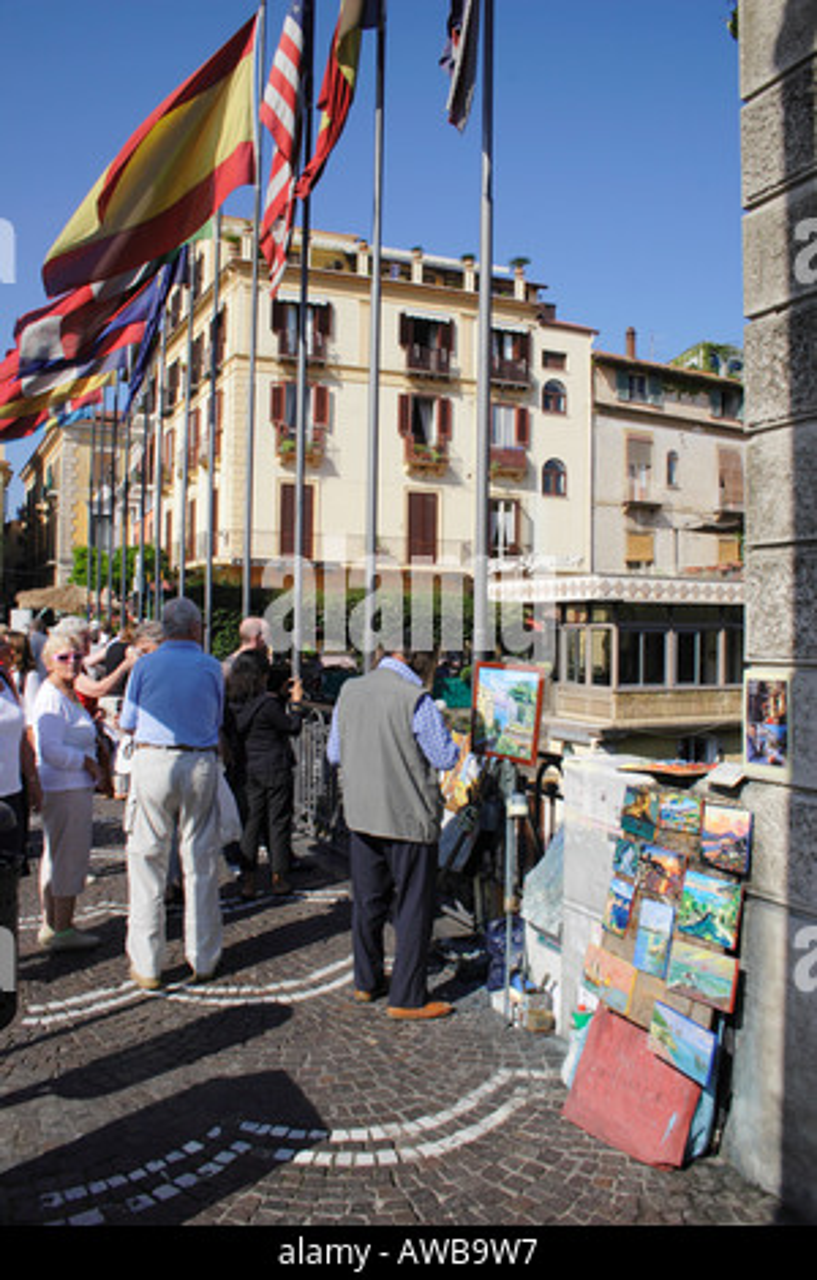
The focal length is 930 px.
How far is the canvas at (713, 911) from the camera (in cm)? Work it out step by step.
Edges: (720, 875), (705, 943)
Actual size ≈ 25.3 cm
Apparent size = √((720 − 705)² + (943 − 875)²) = 70 px
Depth = focal length × actual size ÷ apparent size = 930 × 25.3 ÷ 70 = 336.1 cm
